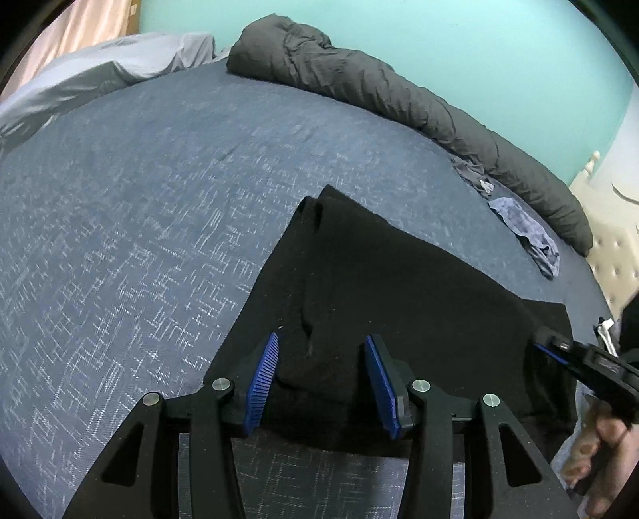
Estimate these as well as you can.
Can you tell if the surface at (287, 332) is closer to the camera than the surface at (275, 109)? Yes
Please verify whether the lens is less than 20 cm from the surface at (329, 145). No
Could you figure out which of the surface at (392, 69) and the surface at (499, 242) is farther away? The surface at (392, 69)
